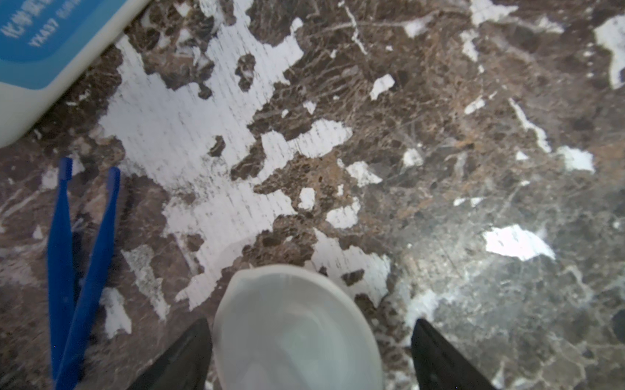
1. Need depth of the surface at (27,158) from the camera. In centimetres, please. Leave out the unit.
11.7
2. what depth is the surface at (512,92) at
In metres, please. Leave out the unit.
0.099
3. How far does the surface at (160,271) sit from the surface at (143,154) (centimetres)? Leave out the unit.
5.2
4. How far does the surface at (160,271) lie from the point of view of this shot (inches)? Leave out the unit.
4.5
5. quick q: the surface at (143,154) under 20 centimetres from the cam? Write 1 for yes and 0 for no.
1
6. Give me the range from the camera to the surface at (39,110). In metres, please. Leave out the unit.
0.105
